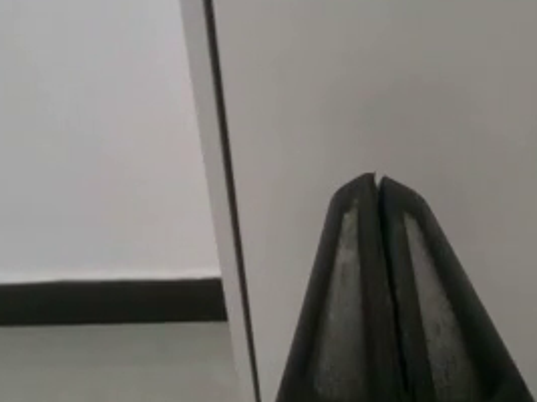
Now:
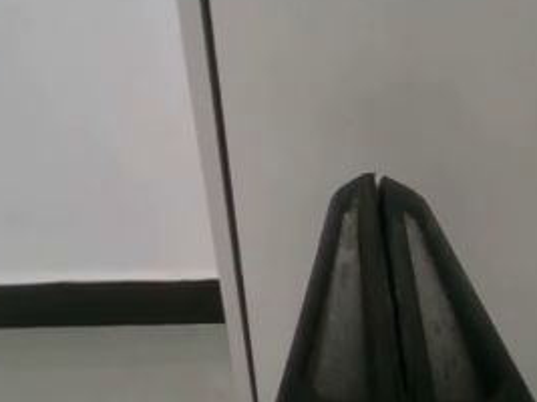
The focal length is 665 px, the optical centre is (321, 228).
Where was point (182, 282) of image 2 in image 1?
[183, 280]
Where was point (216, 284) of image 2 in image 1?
[218, 282]
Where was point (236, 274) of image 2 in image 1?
[238, 272]
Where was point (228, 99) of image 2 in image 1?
[230, 99]
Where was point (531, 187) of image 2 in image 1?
[535, 187]
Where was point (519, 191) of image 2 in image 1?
[523, 191]
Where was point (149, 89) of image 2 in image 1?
[151, 87]
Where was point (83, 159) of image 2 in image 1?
[85, 158]
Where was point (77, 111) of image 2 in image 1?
[79, 110]
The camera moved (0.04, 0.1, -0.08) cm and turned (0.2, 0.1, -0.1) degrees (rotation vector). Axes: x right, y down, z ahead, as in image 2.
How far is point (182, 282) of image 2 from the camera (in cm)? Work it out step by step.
Same point in image 1: (183, 280)
Lens distortion: small
Corrected for the turn = (183, 280) rotated by (-0.2, -0.1, 0.1) degrees = (182, 282)
Shift in x = 182 − 182 = 0 px, too small to triangulate
Depth ≈ 65.9 cm
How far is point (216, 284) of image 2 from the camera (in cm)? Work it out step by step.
Same point in image 1: (218, 282)
Lens distortion: small
Corrected for the turn = (218, 282) rotated by (-0.2, -0.1, 0.1) degrees = (217, 284)
Shift in x = 217 − 216 = 1 px, too small to triangulate
Depth ≈ 65.9 cm
